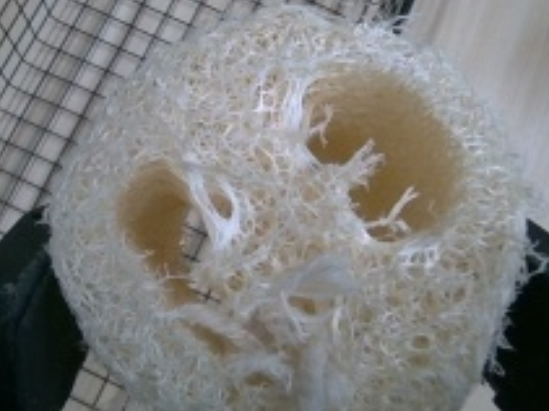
Guess how far the cream loofah sponge at (292, 240) is from the lens. Use a full sentence.
The cream loofah sponge at (292, 240) appears at a camera distance of 59 mm.

